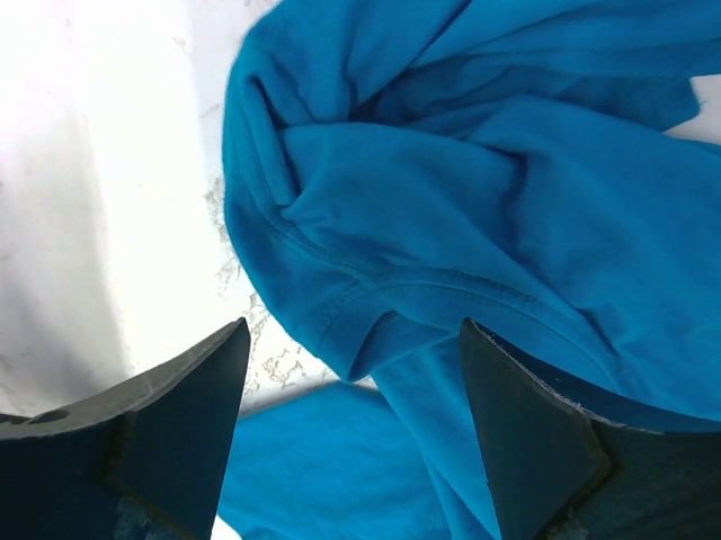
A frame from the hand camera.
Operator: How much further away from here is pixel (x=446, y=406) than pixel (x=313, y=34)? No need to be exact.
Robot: 4 cm.
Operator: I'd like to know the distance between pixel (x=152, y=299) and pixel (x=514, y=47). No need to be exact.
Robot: 19 cm.
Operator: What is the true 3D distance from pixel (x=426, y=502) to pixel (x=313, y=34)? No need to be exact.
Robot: 20 cm.
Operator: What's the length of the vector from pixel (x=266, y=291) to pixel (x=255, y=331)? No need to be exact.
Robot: 5 cm.
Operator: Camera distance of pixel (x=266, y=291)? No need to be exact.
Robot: 17 cm.
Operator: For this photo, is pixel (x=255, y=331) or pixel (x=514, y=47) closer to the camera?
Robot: Pixel (x=514, y=47).
